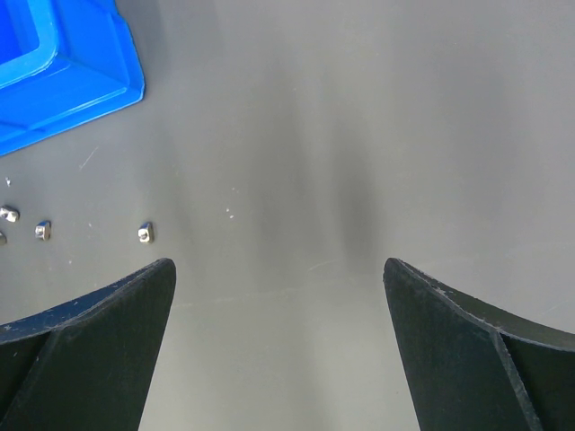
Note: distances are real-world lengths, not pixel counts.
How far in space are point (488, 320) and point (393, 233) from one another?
0.471ft

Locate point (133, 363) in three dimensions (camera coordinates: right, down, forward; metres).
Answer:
(-0.048, 0.046, 0.110)

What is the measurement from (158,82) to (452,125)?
196 millimetres

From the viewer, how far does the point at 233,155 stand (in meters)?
0.238

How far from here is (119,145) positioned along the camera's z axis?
25.2cm

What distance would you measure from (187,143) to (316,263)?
0.396ft

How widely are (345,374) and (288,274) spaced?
0.078m

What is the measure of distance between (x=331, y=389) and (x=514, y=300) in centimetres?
13.0

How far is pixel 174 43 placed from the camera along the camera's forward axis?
0.238m

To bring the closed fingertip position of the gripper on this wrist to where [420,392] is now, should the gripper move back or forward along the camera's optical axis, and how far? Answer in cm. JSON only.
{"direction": "back", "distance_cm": 3.9}

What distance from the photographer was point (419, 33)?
21.1 centimetres

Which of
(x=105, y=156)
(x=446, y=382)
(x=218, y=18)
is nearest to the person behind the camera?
(x=446, y=382)

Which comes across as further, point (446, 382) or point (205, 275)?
point (205, 275)

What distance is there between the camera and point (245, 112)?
0.767ft

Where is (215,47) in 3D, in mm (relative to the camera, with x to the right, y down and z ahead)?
(-48, -115, 234)

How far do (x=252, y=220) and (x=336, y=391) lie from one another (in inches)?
5.10

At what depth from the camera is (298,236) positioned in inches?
9.22

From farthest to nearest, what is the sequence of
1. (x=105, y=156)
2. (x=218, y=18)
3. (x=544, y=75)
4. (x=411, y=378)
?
(x=105, y=156), (x=218, y=18), (x=544, y=75), (x=411, y=378)

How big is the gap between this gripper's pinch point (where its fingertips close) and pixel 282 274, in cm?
9.1

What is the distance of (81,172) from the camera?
10.20 inches

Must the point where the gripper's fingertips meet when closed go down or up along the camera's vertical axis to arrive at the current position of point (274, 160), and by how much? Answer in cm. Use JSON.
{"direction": "up", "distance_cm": 5.9}

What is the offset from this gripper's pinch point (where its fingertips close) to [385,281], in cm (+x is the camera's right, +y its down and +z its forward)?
(4.6, 0.7, 0.1)

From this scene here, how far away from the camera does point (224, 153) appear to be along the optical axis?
238 millimetres

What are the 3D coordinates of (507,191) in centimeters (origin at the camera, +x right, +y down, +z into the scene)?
(13.2, -1.6, 20.9)

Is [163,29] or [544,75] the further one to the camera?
[163,29]

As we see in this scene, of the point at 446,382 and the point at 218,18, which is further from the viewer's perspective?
the point at 218,18

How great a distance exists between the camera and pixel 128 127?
250 millimetres
